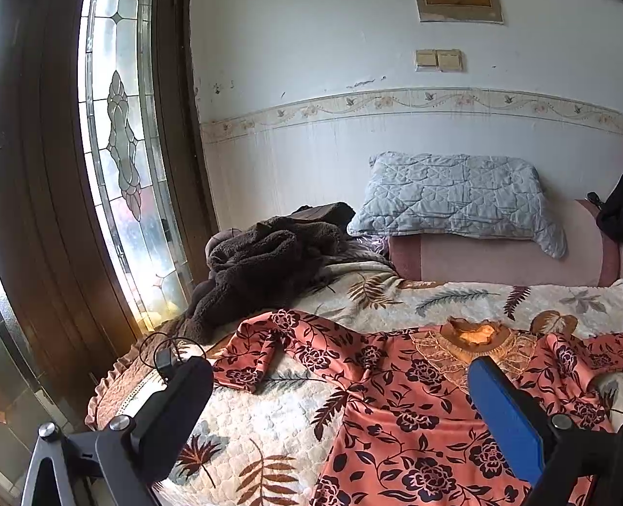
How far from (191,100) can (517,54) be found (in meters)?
1.324

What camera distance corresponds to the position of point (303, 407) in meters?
0.448

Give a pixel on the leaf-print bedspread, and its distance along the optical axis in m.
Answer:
(262,419), 0.432 m

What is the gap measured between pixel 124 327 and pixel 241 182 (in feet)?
2.661

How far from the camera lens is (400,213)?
77.4 centimetres

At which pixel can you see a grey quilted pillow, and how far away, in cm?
[457, 200], 71.7 cm

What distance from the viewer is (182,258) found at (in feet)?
3.969

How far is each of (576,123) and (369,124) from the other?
81.4cm

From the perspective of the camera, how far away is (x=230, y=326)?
0.697 m

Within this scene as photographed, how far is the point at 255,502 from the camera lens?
30.1cm

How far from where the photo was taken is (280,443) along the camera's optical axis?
0.384m

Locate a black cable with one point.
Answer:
(165,351)

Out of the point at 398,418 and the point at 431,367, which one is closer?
the point at 398,418

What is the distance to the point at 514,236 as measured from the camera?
675mm

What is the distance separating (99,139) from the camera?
0.783 meters

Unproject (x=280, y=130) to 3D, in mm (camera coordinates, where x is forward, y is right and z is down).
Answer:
(1174, -135, -510)

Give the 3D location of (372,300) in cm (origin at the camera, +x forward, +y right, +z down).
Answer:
(73.9, 15.4, 12.1)

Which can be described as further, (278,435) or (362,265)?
(362,265)

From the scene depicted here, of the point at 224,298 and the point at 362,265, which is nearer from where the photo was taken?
the point at 224,298

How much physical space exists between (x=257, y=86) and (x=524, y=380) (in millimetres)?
1343
